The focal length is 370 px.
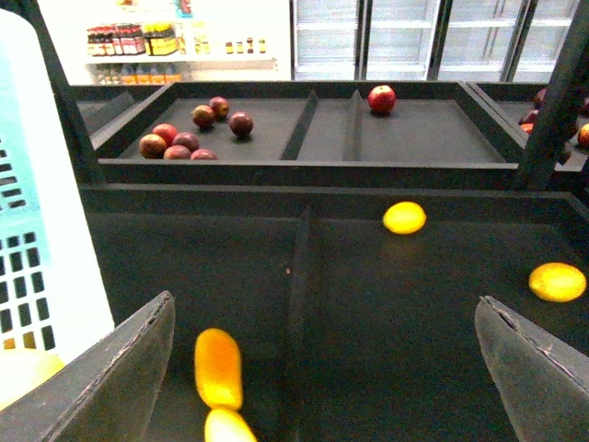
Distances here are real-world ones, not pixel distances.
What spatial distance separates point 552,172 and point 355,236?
0.430 m

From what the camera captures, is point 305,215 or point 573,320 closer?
point 573,320

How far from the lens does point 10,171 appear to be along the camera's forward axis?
362mm

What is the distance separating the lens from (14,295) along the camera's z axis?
0.347 metres

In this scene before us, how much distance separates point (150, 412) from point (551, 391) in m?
0.088

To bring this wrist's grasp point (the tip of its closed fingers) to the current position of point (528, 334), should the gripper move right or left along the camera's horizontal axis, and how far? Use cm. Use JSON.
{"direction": "right", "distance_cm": 4.5}

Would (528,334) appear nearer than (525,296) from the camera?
Yes

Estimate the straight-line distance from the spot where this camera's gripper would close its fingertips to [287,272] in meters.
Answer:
0.605

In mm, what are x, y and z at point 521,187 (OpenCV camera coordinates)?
(485, -82, 779)

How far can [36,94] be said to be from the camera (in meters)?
0.237

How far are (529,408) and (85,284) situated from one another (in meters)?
0.202

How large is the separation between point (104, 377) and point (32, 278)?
378 millimetres

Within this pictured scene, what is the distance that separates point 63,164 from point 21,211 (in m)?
0.225

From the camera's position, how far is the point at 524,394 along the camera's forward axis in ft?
0.269

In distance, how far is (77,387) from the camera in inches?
2.57

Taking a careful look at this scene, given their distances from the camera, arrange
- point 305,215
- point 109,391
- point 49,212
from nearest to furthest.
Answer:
1. point 109,391
2. point 49,212
3. point 305,215

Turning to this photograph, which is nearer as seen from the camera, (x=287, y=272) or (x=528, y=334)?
(x=528, y=334)

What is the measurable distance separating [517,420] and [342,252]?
65.4 centimetres

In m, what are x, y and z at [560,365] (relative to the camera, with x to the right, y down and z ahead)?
(0.053, 0.028, 0.072)

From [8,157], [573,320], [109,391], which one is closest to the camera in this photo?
[109,391]

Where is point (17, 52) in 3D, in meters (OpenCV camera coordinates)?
(-0.188, -0.118, 0.247)

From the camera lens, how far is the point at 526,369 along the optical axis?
8.1cm

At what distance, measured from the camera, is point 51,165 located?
0.221 metres

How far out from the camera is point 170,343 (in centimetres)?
9.6

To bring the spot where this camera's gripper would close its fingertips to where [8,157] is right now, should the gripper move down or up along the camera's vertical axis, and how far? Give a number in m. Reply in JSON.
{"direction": "up", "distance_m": 0.088}

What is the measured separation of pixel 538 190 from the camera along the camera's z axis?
775mm

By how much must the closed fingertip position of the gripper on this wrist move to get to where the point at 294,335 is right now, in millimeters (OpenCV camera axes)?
(-8, 144, 453)
